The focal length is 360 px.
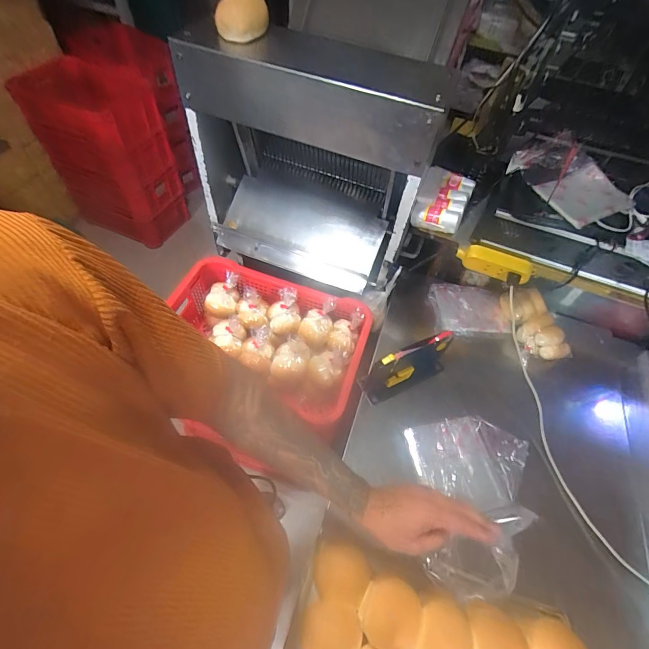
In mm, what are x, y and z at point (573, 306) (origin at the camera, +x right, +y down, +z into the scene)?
(700, -49, 1013)

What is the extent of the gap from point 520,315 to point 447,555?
0.679 m

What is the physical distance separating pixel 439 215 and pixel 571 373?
0.578 metres

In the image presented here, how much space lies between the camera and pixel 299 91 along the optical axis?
69.5 cm

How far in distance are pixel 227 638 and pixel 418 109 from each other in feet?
2.548

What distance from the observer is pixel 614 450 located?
0.841m

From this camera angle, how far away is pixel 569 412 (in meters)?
0.910

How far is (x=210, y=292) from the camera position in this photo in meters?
1.037

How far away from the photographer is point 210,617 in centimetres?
33.5

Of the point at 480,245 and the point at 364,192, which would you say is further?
the point at 364,192

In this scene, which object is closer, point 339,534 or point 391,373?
point 339,534

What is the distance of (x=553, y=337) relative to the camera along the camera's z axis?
89.5 cm

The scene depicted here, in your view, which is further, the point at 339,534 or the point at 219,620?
the point at 339,534

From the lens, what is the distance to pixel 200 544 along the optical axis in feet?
1.113

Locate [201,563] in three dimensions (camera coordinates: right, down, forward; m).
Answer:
(-0.115, 0.224, 0.338)

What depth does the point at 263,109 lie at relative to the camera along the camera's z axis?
0.756 meters

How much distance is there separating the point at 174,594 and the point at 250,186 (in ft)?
3.348

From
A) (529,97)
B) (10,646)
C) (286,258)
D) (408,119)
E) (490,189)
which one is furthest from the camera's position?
(286,258)

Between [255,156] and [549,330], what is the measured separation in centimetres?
91.8

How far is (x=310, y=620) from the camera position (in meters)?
0.544

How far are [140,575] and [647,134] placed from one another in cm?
107.7

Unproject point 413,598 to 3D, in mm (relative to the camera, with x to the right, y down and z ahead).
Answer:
(128, 394, 519)

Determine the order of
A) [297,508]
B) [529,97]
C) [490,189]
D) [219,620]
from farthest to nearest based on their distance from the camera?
[297,508] > [490,189] > [529,97] > [219,620]
